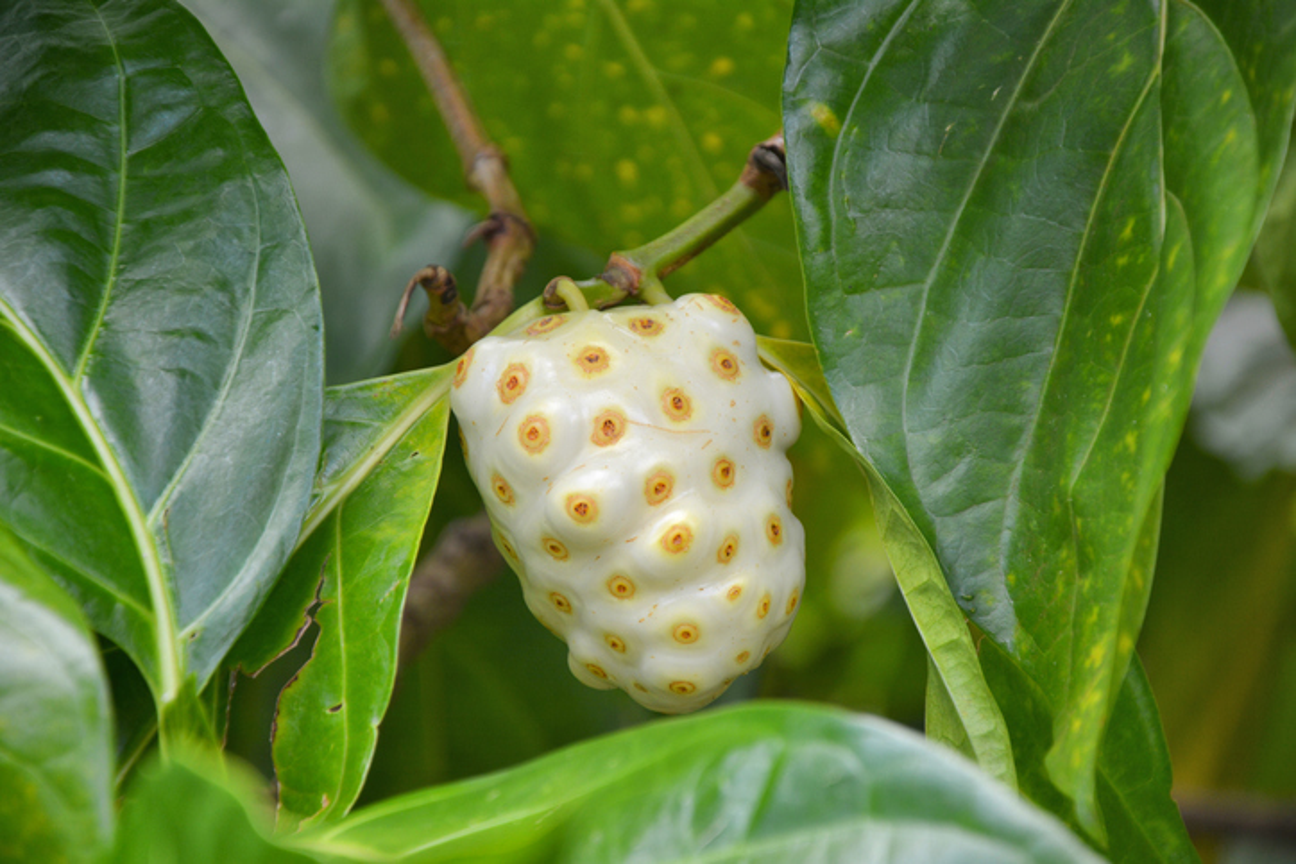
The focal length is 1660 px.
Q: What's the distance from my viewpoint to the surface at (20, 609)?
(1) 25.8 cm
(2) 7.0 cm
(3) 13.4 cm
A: (1)
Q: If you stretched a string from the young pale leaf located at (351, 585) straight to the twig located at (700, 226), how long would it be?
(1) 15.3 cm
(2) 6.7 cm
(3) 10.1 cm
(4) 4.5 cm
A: (3)
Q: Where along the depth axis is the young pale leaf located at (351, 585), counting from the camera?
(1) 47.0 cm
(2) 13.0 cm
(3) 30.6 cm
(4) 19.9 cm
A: (3)
